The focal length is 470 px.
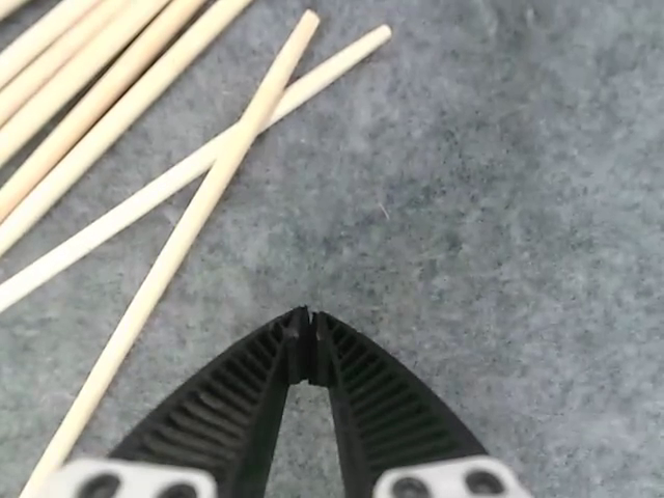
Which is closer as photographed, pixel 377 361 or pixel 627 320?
pixel 377 361

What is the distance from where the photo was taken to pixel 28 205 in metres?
0.13

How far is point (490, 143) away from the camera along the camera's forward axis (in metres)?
0.15

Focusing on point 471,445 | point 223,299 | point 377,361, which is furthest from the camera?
point 223,299

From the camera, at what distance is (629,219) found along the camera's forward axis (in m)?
0.15

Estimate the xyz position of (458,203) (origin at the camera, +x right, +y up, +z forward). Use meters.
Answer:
(0.041, 0.013, 0.149)

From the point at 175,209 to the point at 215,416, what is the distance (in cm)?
6.9

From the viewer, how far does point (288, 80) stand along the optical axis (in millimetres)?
140

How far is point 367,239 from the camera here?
0.15 meters

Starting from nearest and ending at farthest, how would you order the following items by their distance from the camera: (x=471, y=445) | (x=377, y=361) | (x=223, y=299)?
(x=471, y=445)
(x=377, y=361)
(x=223, y=299)

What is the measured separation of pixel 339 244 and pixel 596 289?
0.09 m

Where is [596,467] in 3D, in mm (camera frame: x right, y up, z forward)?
(93, -77, 164)

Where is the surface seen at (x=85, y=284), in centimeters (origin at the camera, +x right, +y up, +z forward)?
(-7.1, -1.2, 13.9)

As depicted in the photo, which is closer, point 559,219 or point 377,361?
point 377,361

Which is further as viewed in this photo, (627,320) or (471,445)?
(627,320)

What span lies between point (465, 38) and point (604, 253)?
0.08 meters

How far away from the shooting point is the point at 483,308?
15.4 centimetres

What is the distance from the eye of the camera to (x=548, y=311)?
0.16 m

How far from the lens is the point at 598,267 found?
155mm

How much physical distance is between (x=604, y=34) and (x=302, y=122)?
9.7 cm

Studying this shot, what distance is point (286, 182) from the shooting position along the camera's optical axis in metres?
0.14

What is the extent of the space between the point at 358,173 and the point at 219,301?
5.8cm

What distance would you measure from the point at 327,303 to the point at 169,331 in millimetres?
49
